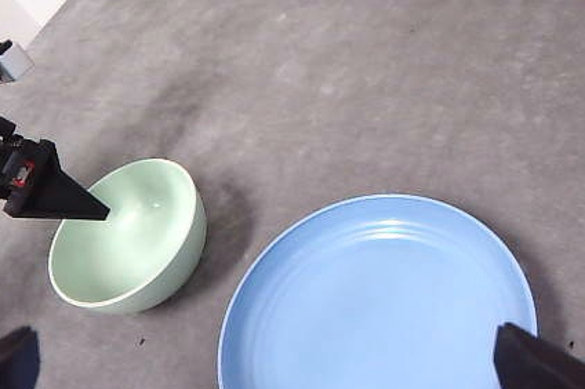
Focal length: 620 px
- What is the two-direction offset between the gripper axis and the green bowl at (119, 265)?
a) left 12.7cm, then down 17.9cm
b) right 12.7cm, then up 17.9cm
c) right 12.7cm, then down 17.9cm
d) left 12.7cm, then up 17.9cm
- a)
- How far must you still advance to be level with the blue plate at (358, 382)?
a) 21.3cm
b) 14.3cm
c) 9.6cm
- a)
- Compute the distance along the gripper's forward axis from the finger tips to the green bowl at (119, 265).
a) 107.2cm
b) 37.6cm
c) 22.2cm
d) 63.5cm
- b)
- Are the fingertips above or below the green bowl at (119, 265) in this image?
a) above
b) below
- b)
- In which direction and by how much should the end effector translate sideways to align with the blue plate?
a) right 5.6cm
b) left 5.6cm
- a)
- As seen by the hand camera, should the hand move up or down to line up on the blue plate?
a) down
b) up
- a)
